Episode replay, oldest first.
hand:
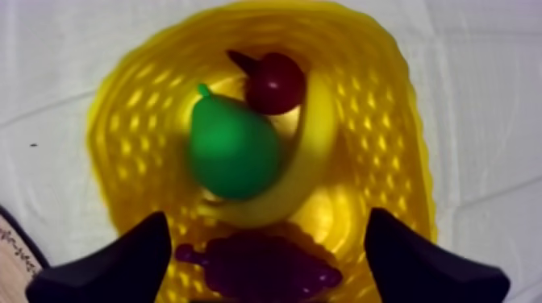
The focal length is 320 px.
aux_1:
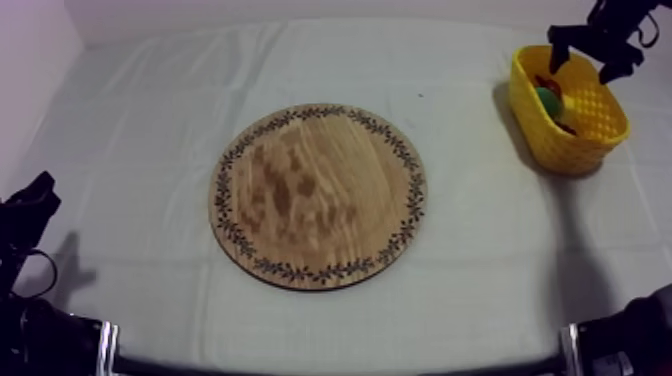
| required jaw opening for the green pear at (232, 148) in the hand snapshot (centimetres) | 6.6 |
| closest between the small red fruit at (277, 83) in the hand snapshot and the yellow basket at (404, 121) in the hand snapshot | yellow basket |
